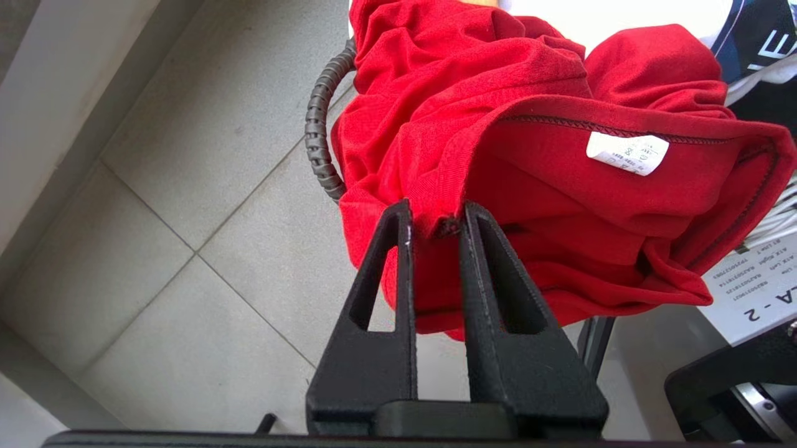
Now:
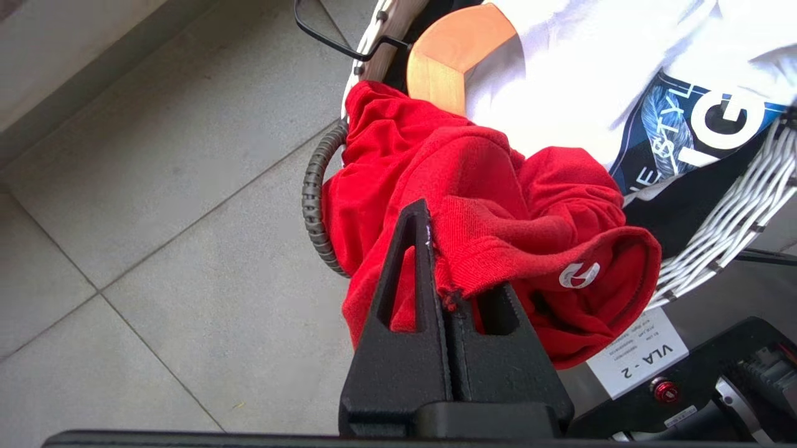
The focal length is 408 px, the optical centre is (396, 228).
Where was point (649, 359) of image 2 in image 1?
[786, 298]
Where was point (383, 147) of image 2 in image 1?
[397, 65]
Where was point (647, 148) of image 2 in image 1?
[779, 1]
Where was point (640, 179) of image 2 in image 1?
[765, 51]
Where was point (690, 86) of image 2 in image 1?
out of view
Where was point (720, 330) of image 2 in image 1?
out of view
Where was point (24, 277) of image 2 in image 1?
[138, 244]
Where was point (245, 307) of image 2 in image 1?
[320, 258]
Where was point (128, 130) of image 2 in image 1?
[190, 98]
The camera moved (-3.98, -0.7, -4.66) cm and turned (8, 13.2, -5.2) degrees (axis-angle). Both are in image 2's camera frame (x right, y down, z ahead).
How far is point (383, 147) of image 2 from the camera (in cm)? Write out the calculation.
In image 1: (397, 65)
Lens distortion: small
With the camera's turn undone = (397, 65) rotated by (-8, -13.2, 5.2) degrees = (316, 122)
Parallax in x = 316 − 383 = -67 px
Pixels from centre = 316 − 396 = -80 px
Depth = (focal length × move right − pixels from centre × move ahead) ÷ parallax = (408 × (-3.98) − (-80) × (-4.66)) ÷ (-67) = (-1623.84 − 372.8) ÷ (-67) = -1996.64 ÷ (-67) = 29.8 cm
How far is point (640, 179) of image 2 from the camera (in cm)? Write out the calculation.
In image 1: (765, 51)
Lens distortion: small
With the camera's turn undone = (765, 51) rotated by (-8, -13.2, 5.2) degrees = (620, 160)
Parallax in x = 620 − 640 = -20 px
Pixels from centre = 620 − 396 = 224 px
Depth = (focal length × move right − pixels from centre × move ahead) ÷ parallax = (408 × (-3.98) − 224 × (-4.66)) ÷ (-20) = (-1623.84 − (-1043.84)) ÷ (-20) = -580 ÷ (-20) = 29.0 cm
